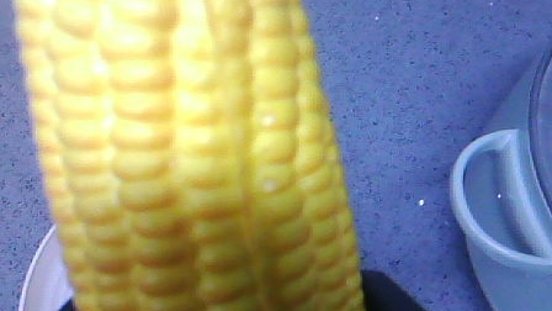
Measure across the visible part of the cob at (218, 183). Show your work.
True size ≈ 4.3 cm
Opposite edges: (51, 214), (340, 162)
Apparent size = √((340 - 51)² + (214 - 162)²) = 294 px
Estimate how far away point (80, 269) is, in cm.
8.6
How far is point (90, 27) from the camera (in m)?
0.074
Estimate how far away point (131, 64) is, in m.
0.075
